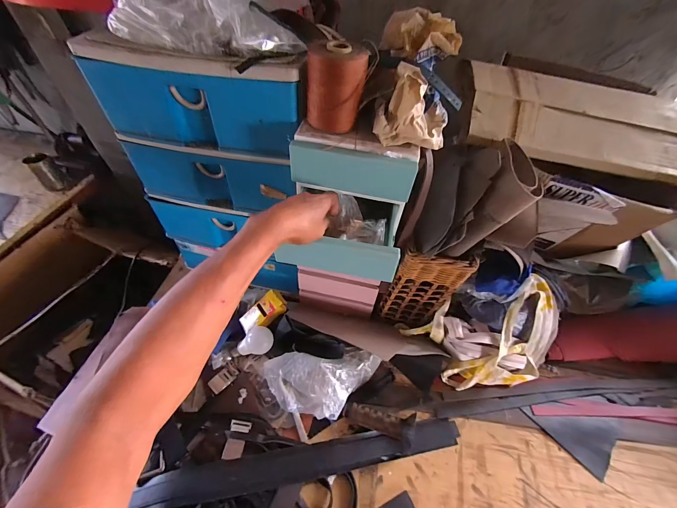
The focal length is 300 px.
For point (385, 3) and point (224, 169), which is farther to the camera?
point (385, 3)

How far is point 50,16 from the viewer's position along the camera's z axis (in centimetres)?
82.5

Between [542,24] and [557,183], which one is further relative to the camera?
[542,24]

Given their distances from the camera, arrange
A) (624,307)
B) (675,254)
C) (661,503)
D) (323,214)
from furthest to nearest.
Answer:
(624,307) → (675,254) → (661,503) → (323,214)

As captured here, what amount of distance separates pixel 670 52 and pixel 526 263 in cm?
72.9

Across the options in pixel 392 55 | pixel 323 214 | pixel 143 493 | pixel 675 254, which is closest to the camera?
pixel 323 214

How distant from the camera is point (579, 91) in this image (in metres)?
0.556

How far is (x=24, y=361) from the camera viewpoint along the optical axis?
0.939 m

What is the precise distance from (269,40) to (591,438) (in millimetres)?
957

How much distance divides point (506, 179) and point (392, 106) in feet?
0.662

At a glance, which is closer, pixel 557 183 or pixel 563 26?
pixel 557 183

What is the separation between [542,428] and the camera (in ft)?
2.099

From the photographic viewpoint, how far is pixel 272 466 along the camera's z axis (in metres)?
0.543

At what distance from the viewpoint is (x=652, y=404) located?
27.20 inches

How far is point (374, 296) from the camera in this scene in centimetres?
67.6

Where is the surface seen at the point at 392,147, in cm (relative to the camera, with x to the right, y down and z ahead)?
(7.6, -14.9, 41.5)

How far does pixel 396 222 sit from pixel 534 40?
2.352ft

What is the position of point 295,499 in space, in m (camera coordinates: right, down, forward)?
(-0.077, 0.441, 0.533)

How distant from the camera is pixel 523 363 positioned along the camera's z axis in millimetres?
640

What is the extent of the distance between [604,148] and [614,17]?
0.475 meters

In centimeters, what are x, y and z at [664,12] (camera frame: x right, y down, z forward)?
(77.7, -57.6, 70.5)

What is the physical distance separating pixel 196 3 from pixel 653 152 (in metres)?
0.812

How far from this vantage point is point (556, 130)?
1.760 feet
